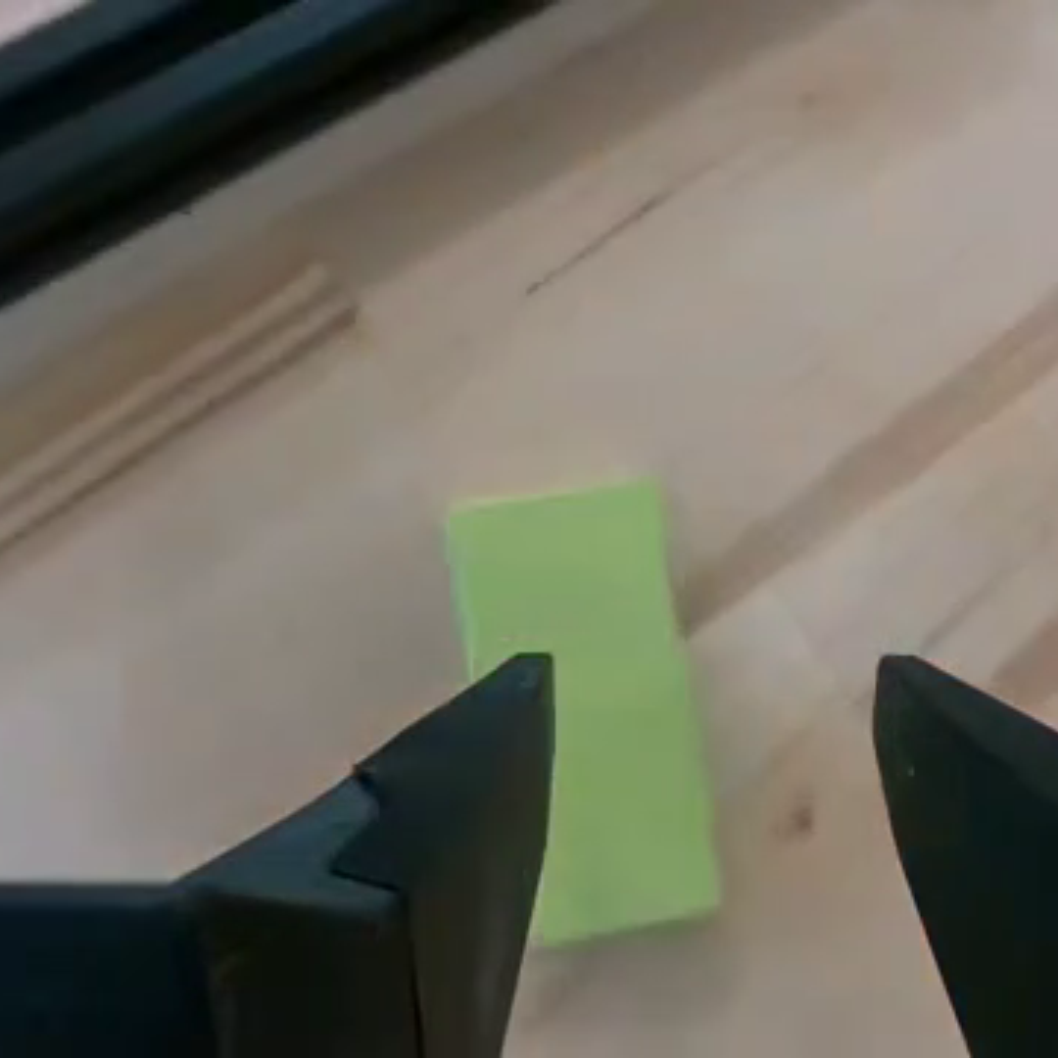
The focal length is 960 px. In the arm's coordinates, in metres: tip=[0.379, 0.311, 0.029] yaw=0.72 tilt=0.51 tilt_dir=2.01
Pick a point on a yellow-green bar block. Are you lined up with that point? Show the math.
Yellow-green bar block: pixel (577, 706)
Where the gripper would land: (687, 696)
Offset right in the image ≈ -0.016 m
Offset up in the image ≈ -0.001 m
Image right, in the arm's axes = (cos(yaw), sin(yaw)) = (cos(0.72), sin(0.72)) = (0.752, 0.659)
Image up, in the arm's axes = (-sin(yaw), cos(yaw)) = (-0.659, 0.752)
Move = offset right × image right + offset up × image up = -0.016 × (0.752, 0.659) + (-0.001) × (-0.659, 0.752) = (-0.011, -0.011) m
Target = tip + move = (0.379, 0.311) + (-0.011, -0.011) = (0.368, 0.300) m
Length of the move = √((-0.011)² + (-0.011)²) = 0.016 m
Lined up (within 0.02 m)? 0.016 < 0.02, so yes
